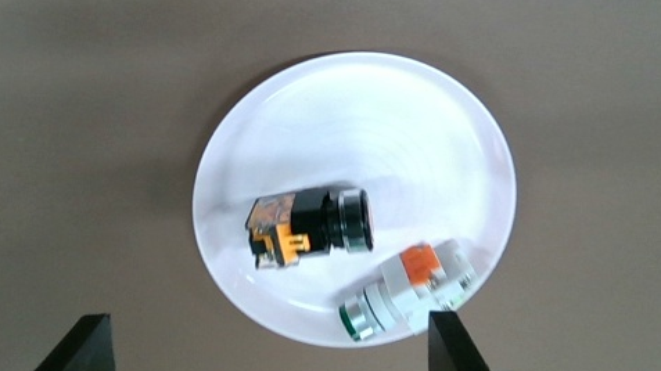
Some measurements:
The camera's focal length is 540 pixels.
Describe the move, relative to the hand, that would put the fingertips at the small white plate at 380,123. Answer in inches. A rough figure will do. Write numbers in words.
Two inches right, then two inches up, then six inches forward

